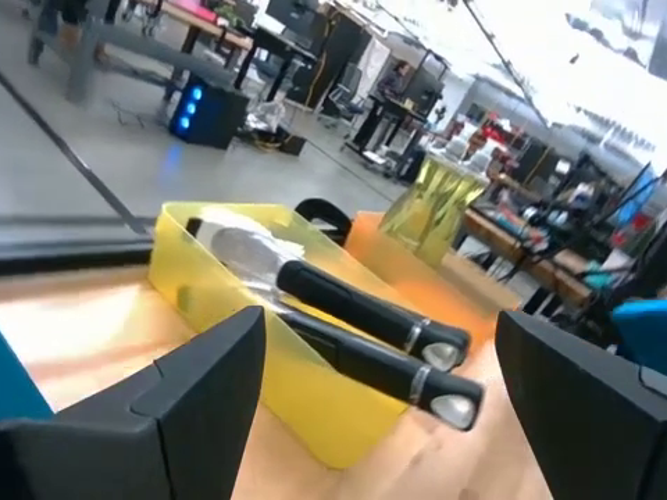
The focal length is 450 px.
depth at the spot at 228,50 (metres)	3.74
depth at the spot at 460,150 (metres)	0.61
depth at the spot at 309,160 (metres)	4.90
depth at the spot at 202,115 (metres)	3.48
